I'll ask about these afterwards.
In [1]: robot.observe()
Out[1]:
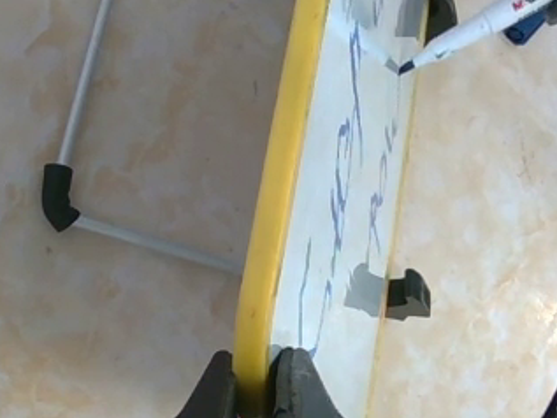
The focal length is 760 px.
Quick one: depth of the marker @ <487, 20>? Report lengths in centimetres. About 27.7 cm.
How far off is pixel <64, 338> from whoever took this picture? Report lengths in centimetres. About 28.5 cm.
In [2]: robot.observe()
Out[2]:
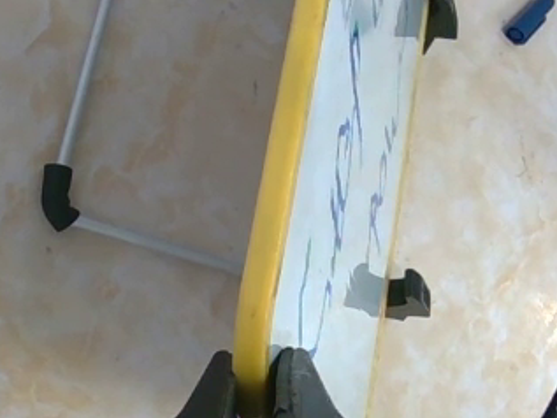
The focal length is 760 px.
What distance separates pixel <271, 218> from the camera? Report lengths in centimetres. About 13.2 cm.
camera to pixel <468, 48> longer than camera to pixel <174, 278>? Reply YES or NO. YES.
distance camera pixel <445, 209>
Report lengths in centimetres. About 39.7 cm.
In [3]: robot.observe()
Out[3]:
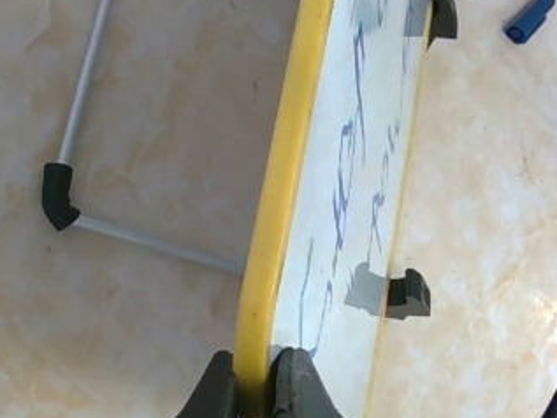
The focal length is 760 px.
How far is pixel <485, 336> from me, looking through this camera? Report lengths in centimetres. About 39.3 cm.
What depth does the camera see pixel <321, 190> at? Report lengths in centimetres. About 15.6 cm.
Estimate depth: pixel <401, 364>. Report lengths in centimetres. About 36.2 cm.
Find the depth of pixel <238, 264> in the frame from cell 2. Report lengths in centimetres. About 32.2 cm.
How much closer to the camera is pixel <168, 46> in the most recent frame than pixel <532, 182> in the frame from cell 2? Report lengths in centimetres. 10.4 cm.
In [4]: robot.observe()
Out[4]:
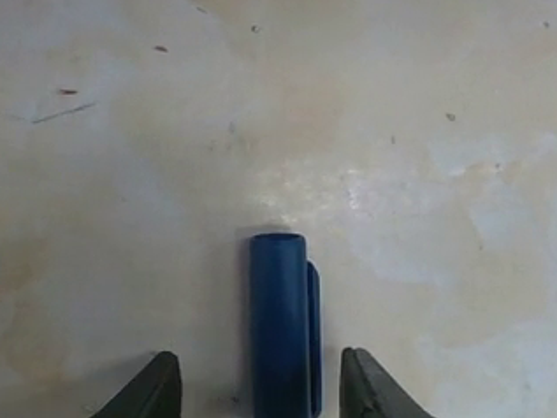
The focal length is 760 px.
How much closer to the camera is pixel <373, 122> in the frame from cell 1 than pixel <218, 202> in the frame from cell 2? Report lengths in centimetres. 9.6 cm.
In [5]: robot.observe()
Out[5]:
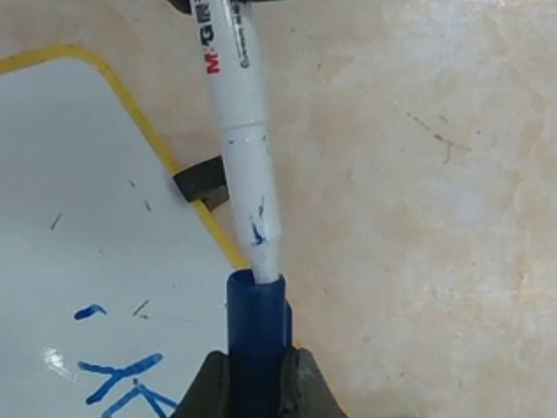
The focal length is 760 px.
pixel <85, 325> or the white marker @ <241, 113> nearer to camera The white marker @ <241, 113>.
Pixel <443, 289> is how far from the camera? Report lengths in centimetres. About 34.0 cm.
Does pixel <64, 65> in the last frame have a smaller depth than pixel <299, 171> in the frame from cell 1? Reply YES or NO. NO.
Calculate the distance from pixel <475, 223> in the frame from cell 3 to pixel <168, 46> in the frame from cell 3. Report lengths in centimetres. About 18.5 cm.
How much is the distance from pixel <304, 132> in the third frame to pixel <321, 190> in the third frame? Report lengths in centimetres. About 2.2 cm.
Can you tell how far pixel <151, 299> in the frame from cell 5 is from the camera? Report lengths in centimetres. About 29.0 cm.
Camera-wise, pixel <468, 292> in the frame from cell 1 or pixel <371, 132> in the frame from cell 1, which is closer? Pixel <371, 132> in the frame from cell 1.
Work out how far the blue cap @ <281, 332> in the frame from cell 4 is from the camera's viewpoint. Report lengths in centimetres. About 14.7 cm.
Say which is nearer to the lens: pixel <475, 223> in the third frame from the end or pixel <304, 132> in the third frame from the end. Pixel <304, 132> in the third frame from the end.
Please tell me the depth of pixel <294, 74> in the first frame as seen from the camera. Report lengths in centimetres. About 14.1 cm.
